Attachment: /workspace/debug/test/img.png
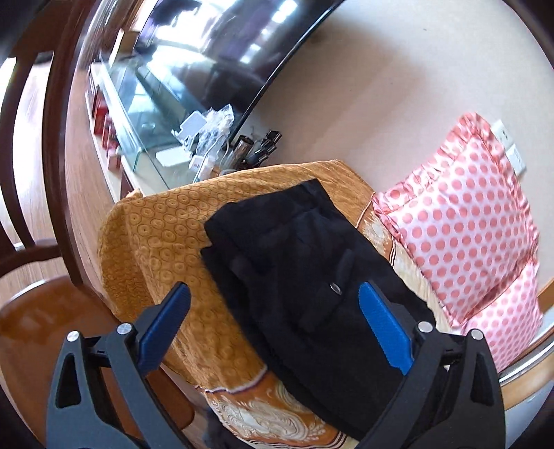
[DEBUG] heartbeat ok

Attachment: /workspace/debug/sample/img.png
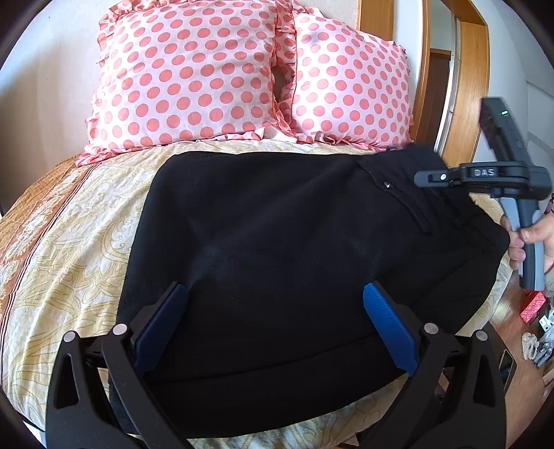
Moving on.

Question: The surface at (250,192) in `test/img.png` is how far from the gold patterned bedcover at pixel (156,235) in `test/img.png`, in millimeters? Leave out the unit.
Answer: 116

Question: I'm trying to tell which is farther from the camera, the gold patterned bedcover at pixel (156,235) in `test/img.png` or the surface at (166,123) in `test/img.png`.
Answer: surface at (166,123) in `test/img.png`

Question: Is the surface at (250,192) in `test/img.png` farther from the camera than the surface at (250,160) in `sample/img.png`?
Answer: yes

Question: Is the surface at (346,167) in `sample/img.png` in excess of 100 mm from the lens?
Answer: yes

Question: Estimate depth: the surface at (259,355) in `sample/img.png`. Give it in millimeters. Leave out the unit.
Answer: 85

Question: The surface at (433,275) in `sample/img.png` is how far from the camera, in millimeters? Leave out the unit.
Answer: 118

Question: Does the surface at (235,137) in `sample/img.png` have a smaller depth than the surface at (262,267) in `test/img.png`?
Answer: no

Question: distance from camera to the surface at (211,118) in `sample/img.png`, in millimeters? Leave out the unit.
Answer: 365

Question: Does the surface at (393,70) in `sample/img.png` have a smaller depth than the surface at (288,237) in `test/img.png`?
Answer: no

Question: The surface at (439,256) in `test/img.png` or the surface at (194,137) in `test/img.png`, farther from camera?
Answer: surface at (194,137) in `test/img.png`

